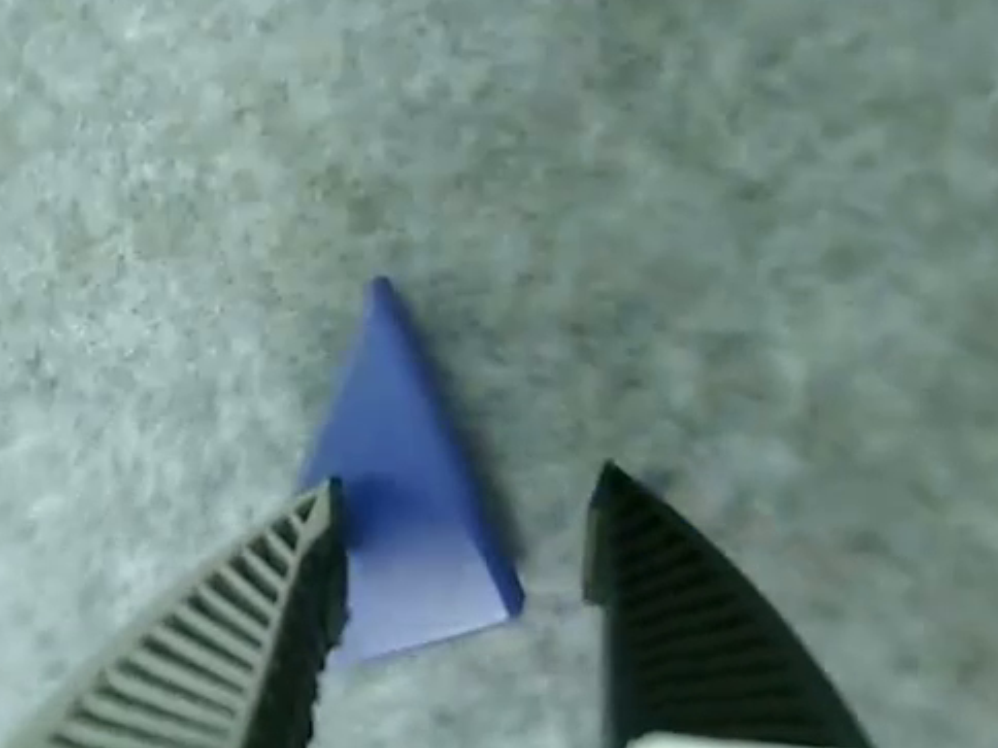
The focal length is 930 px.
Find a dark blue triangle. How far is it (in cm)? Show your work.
Location: (401, 483)
Edges: (362, 326), (435, 642)
Span in the image = √((435 - 362)² + (642 - 326)²) = 324 px
True span ≈ 4.3 cm
Distance = focal length × true span / span in the image = 930 × 4.3 / 324 = 12.3 cm
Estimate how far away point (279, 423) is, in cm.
13.2
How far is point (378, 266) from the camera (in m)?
0.125
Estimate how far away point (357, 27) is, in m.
0.118
